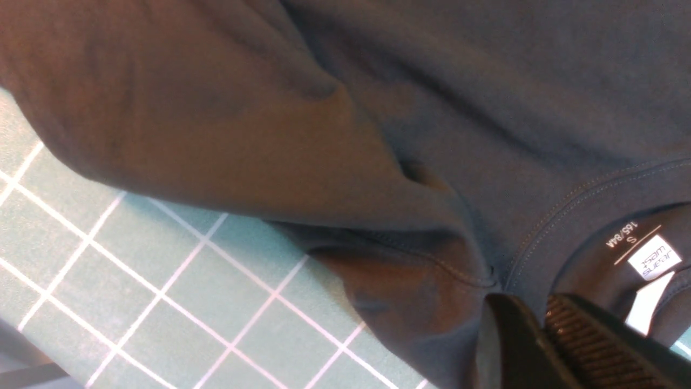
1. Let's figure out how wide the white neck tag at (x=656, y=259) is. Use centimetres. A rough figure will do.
2 centimetres
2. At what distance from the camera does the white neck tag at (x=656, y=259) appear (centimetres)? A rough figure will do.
26 centimetres
